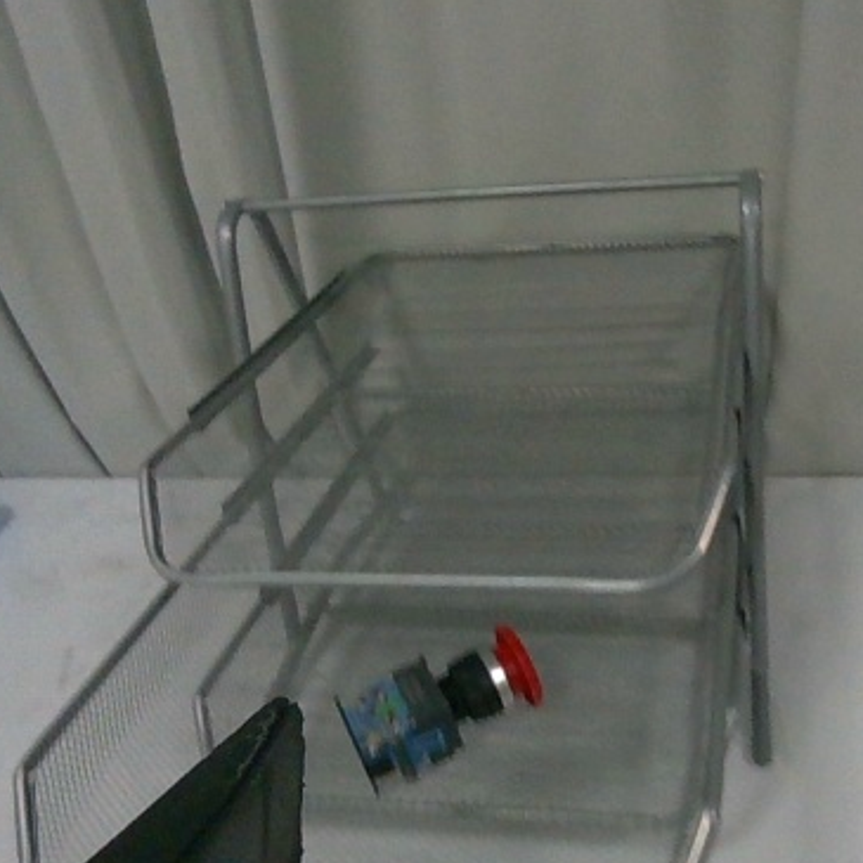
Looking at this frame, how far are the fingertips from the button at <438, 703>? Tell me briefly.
Roughly 29 centimeters.

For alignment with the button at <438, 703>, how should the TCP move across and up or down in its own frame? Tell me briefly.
You'd move 6 centimeters left and 19 centimeters down.

